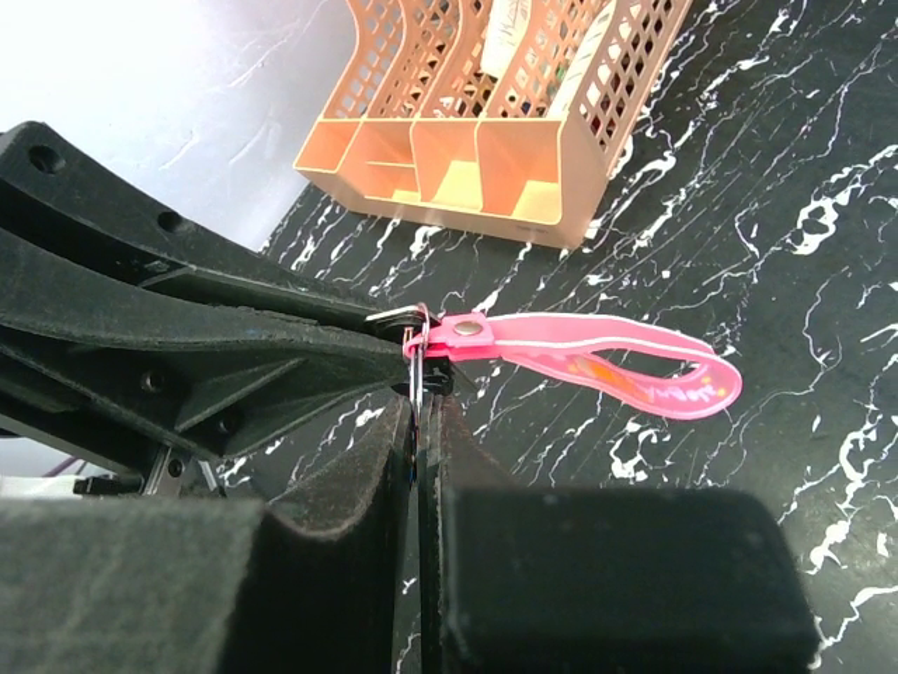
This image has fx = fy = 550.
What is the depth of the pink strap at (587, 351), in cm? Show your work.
Real size ~ 2.1 cm
Opposite edges: (579, 384), (596, 316)
Size in pixels = sqrt((596 - 579)**2 + (384 - 316)**2) = 70 px
Depth = focal length * real size / size in pixels = 550 * 2.1 / 70 = 16.5 cm
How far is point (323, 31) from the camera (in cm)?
68.6
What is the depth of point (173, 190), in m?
0.69
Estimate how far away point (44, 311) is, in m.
0.13
